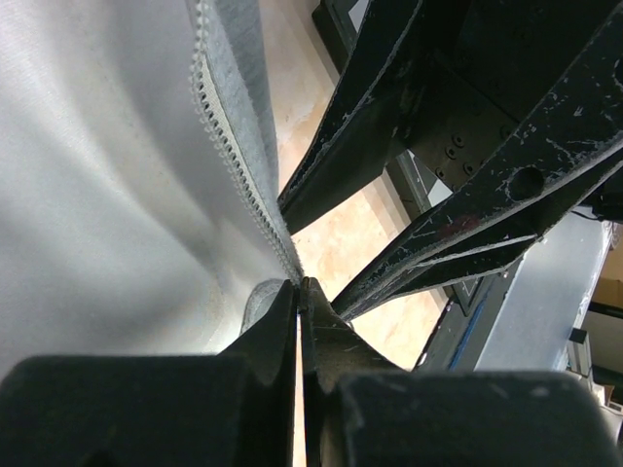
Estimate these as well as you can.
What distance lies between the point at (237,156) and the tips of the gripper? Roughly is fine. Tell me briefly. roughly 0.06 m
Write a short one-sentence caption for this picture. A wrist camera looks down at pale grey cloth with a zipper, next to scuffed black gripper fingers.
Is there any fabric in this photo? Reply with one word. Yes
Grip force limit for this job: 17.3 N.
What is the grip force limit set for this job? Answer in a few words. 17.3 N
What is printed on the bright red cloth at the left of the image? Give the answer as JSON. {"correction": "The cloth at the left is pale grey or white, not bright red", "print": "none visible"}
